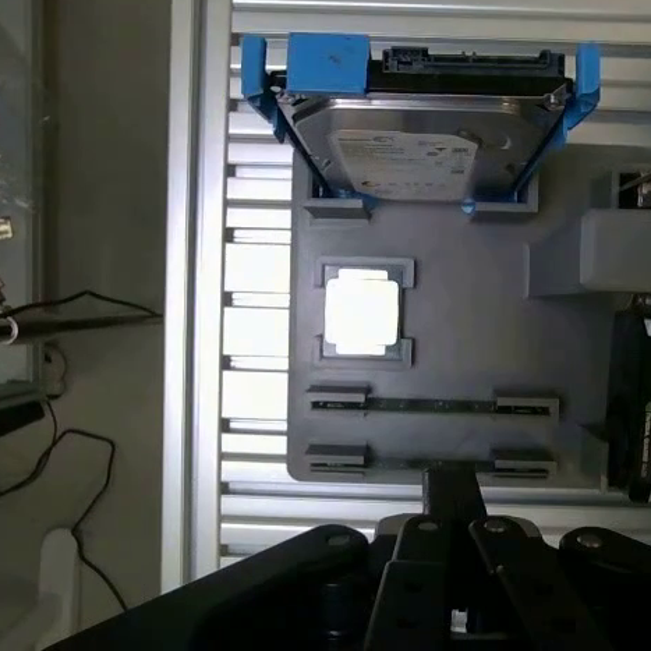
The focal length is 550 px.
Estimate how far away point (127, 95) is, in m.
1.181
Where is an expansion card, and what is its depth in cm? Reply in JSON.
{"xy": [646, 402], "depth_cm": 25.8}
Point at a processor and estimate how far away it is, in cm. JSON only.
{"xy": [364, 315], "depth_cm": 31.8}
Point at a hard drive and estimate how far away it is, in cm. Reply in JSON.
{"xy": [409, 149], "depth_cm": 22.8}
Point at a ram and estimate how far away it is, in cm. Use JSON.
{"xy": [396, 464], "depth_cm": 33.4}
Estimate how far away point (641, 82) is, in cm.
33.3
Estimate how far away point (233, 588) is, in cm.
8.5
